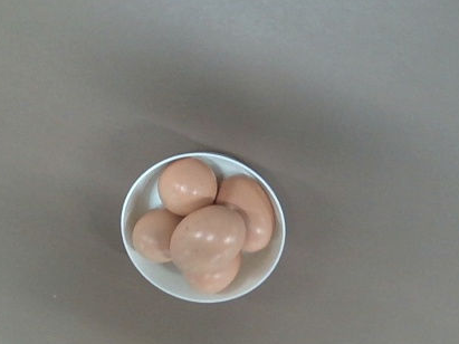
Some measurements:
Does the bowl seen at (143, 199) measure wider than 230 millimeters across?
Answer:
nope
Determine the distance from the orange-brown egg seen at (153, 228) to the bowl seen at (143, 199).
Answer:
25 millimeters
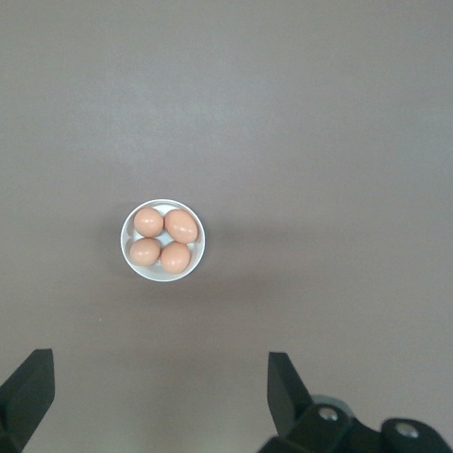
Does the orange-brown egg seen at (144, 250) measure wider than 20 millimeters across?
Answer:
yep
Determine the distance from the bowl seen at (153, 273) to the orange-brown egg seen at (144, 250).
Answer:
38 millimeters
